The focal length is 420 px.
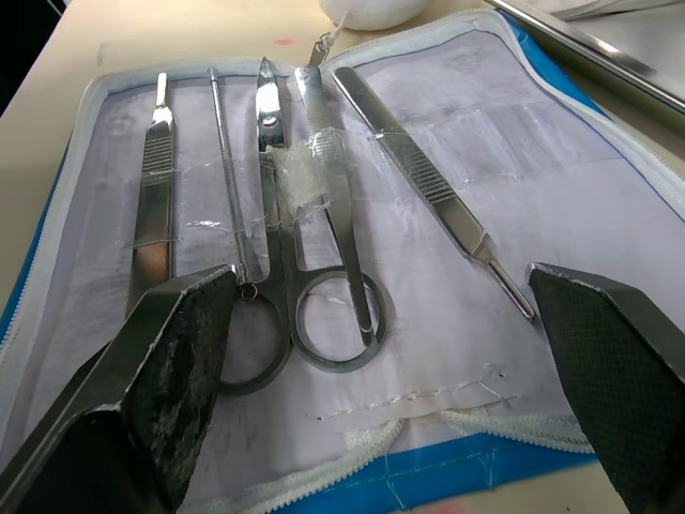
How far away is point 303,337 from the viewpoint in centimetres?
9.4

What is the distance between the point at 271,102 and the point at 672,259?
4.90 inches

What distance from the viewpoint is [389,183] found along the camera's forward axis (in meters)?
0.120

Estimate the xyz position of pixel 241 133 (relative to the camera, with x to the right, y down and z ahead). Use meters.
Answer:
(-0.033, -0.039, 0.137)

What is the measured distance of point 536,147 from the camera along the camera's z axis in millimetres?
126

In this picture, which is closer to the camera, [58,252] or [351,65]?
[58,252]

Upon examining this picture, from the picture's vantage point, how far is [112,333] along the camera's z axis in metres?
0.092

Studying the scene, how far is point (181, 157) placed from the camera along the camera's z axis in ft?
0.430

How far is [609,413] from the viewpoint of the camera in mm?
70

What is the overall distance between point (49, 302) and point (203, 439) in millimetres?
50

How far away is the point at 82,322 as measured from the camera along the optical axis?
9.3 cm

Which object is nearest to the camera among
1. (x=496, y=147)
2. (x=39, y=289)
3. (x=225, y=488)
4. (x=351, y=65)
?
(x=225, y=488)

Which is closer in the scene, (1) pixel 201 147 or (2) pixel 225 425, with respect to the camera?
(2) pixel 225 425

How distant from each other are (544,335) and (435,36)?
0.442ft

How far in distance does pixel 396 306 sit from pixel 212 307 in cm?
4.1

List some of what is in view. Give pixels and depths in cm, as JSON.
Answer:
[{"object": "probe", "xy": [231, 203], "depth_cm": 11.7}, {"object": "scalpel handle", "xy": [428, 197], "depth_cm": 11.4}]

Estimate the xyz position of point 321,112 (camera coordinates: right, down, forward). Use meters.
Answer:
(-0.007, -0.047, 0.141)

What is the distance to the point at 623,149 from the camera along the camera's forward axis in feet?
0.396
